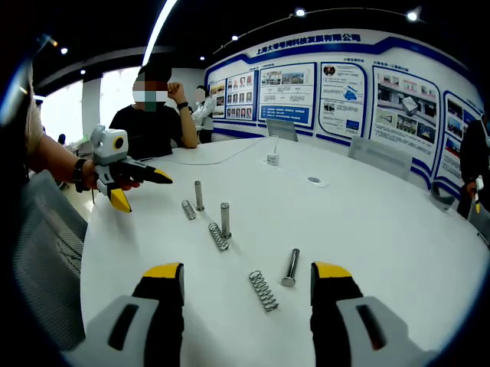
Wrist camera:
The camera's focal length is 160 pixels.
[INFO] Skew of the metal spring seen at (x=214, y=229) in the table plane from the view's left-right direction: 60 degrees
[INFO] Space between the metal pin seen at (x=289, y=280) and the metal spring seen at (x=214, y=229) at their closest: 8.5 cm
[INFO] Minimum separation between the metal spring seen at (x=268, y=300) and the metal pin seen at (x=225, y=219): 7.0 cm
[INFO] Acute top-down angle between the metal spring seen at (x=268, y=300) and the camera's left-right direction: 69 degrees
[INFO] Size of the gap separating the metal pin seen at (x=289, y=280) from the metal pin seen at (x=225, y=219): 9.4 cm
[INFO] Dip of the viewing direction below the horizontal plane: 25 degrees
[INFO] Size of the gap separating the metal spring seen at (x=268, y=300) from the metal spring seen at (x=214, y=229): 5.1 cm
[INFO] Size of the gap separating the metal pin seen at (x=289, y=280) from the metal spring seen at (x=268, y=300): 1.4 cm
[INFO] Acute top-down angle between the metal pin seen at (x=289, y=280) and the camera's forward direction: 25 degrees
